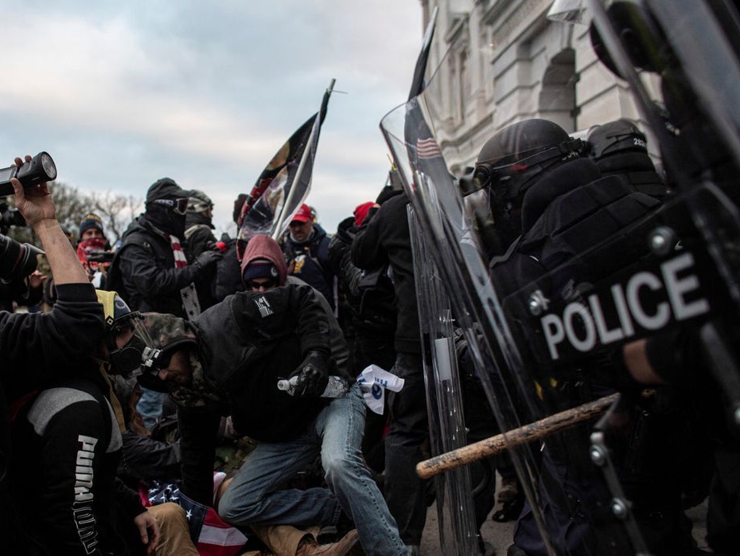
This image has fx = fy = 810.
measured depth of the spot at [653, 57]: 0.9 metres
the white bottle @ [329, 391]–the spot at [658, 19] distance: 1.6 metres
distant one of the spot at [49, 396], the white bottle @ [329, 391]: the white bottle @ [329, 391]
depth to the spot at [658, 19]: 0.9 metres
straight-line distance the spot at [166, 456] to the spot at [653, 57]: 2.1 metres
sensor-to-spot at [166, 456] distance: 2.7 metres
